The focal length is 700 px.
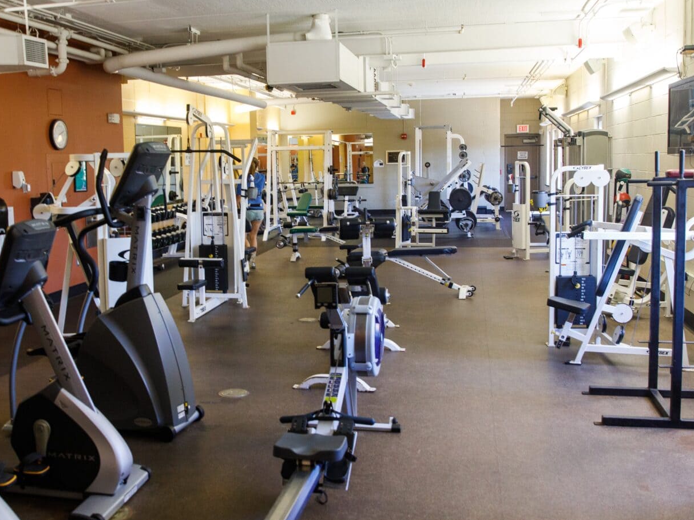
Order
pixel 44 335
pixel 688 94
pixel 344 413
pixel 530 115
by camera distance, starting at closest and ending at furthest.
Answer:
pixel 44 335 < pixel 344 413 < pixel 688 94 < pixel 530 115

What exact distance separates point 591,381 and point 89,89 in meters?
6.50

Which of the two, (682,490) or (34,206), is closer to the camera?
(682,490)

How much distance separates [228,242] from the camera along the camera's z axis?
7.40m

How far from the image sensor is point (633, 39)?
8.30 metres

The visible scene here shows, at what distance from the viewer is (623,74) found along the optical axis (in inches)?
367

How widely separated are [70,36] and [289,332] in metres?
3.87

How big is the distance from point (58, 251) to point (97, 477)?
5258mm

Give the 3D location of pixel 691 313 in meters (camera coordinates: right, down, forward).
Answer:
(3.18, 0.49, 6.85)

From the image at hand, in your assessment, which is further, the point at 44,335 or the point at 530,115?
the point at 530,115

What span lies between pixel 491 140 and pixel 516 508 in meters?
15.9

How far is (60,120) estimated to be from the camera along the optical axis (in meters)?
7.64

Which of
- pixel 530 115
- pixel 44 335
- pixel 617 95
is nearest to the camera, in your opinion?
pixel 44 335

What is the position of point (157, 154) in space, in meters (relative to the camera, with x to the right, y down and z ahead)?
(-0.97, -0.54, 3.51)

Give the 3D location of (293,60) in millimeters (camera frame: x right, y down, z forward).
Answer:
(-530, -1961, 6837)

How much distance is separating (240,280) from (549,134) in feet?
22.1

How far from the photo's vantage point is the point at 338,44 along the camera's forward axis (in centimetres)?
673

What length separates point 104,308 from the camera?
245 inches

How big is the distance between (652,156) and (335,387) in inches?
231

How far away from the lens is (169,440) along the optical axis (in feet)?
12.6

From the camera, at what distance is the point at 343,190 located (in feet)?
44.8

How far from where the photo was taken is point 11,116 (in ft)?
22.3

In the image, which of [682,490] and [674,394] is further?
[674,394]
